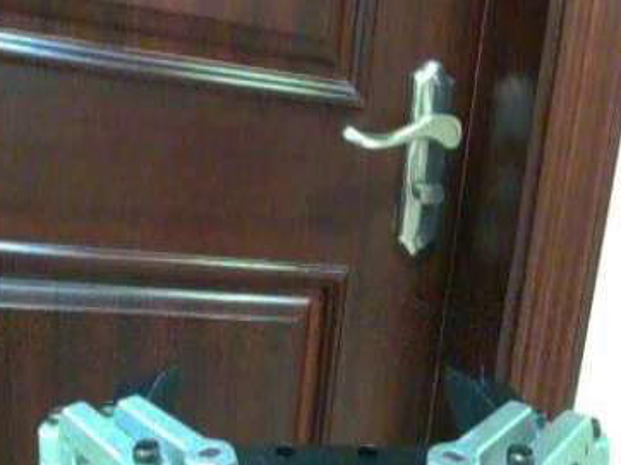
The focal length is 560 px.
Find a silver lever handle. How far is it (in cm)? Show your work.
Position in the image: (440, 129)
Opposite edges: (343, 133), (460, 130)
Size in pixels = √((460 − 343)² + (133 − 130)²) = 117 px
Actual size ≈ 11.4 cm
Depth = focal length × actual size ÷ size in pixels = 560 × 11.4 ÷ 117 = 54.6 cm
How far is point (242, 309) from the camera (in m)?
0.562
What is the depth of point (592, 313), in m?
0.544
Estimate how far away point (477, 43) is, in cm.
57.1
